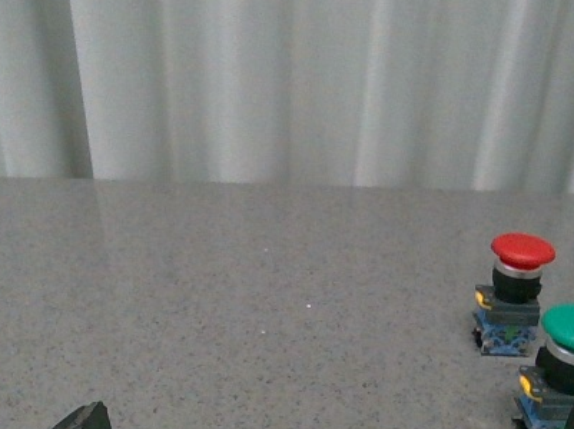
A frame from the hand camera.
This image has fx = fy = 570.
Tell me how wide the red-capped button is. Answer in centimeters. ~3.7 cm
Quick one: depth of the red-capped button (centimeters)? ~34.8 cm
